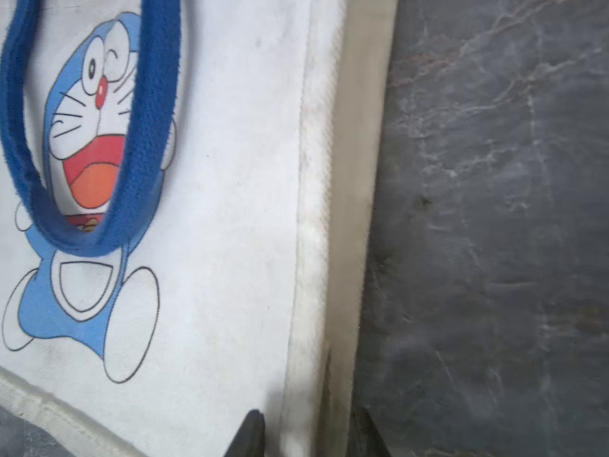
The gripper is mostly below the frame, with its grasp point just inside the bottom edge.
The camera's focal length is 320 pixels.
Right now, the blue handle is 9.7 cm from the gripper tips.
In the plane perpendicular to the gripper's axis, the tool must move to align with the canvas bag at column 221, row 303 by 2.9 cm to the left and 2.2 cm up.
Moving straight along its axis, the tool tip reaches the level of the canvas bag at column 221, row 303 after 3.0 cm.
